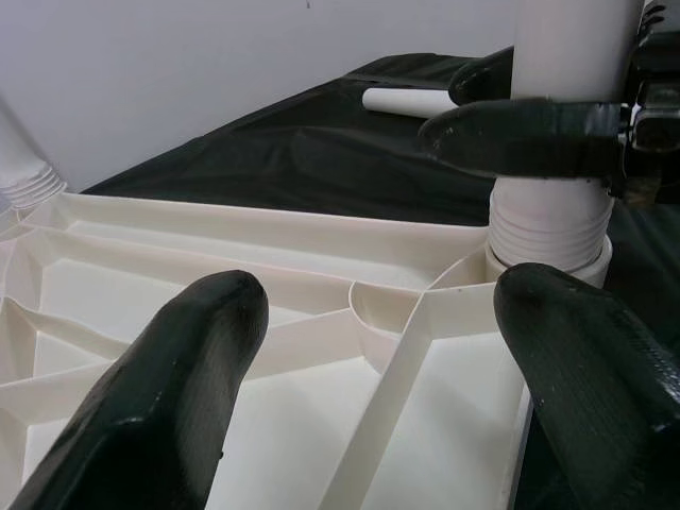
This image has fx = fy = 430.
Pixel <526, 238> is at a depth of 0.182 m.
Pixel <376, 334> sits 0.195 m from the camera.
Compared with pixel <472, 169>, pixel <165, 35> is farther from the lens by 0.311 m.
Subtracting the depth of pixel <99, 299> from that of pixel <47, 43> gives 0.116 m.
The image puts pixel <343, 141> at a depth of 0.437 m.
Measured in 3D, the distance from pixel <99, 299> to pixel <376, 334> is 0.203 m.
